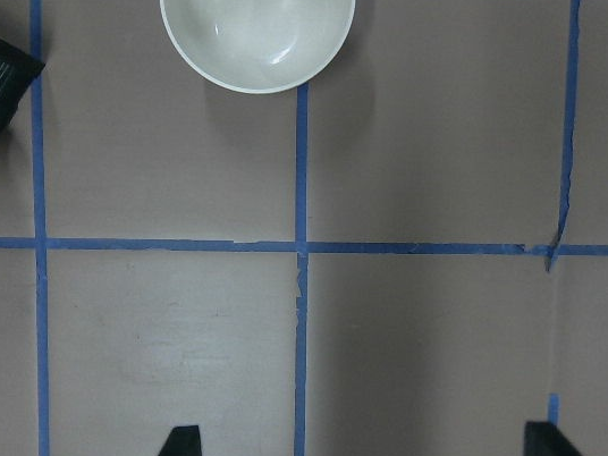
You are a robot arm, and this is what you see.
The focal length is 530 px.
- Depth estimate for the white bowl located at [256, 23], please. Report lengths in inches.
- ~19 inches
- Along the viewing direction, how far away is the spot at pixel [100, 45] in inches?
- ~19 inches
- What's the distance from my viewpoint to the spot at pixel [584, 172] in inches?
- ~19 inches
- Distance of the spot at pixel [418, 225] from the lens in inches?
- ~19 inches
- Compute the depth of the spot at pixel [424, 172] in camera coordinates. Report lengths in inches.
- ~19 inches
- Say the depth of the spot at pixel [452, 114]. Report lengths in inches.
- ~19 inches
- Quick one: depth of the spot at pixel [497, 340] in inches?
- ~19 inches
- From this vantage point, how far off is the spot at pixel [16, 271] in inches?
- ~19 inches
